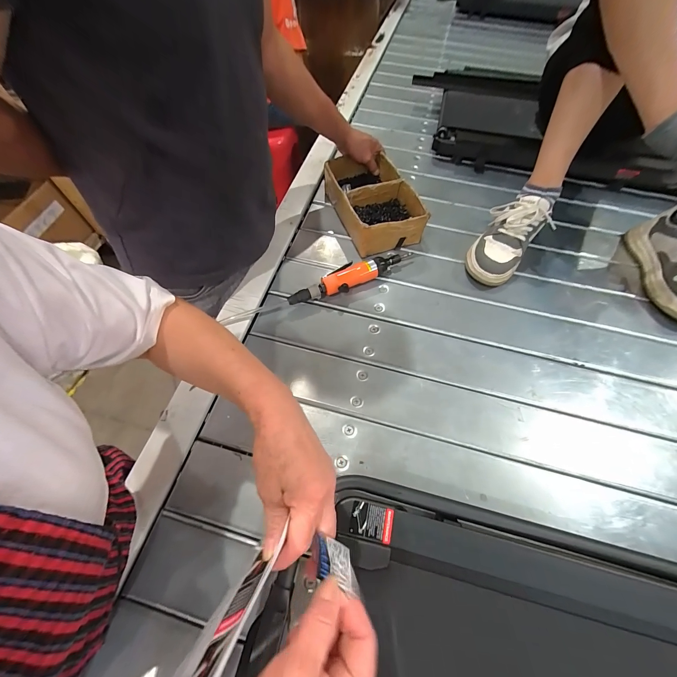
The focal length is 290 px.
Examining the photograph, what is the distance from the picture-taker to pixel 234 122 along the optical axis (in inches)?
14.82

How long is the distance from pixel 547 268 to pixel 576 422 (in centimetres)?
35.4

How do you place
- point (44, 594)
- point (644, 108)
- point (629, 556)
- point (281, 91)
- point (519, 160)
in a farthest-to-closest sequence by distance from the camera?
point (519, 160) > point (281, 91) > point (644, 108) > point (629, 556) > point (44, 594)

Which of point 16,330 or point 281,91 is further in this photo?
point 281,91

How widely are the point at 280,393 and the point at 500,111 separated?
4.001ft

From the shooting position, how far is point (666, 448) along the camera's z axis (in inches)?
19.12

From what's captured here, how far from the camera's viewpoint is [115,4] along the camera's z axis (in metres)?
0.244

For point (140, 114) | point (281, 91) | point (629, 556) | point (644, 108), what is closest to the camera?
point (140, 114)

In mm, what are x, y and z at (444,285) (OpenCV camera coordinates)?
(227, -113, 626)

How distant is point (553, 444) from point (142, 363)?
125.9 centimetres

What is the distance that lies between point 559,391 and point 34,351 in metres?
0.684

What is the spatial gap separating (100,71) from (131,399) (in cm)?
111.2

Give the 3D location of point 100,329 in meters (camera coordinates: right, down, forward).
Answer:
(-0.189, -0.007, 0.232)

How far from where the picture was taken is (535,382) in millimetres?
527

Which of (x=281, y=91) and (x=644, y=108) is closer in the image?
(x=644, y=108)

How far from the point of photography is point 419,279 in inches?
24.96

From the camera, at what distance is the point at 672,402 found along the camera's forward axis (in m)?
0.523

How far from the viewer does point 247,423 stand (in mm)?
473

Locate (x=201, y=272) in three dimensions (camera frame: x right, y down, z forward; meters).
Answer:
(-0.249, -0.120, 0.535)

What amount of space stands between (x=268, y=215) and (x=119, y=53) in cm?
28.2

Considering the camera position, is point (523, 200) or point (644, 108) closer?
point (644, 108)

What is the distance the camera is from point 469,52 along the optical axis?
4.565 ft

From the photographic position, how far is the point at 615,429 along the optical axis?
0.496 m
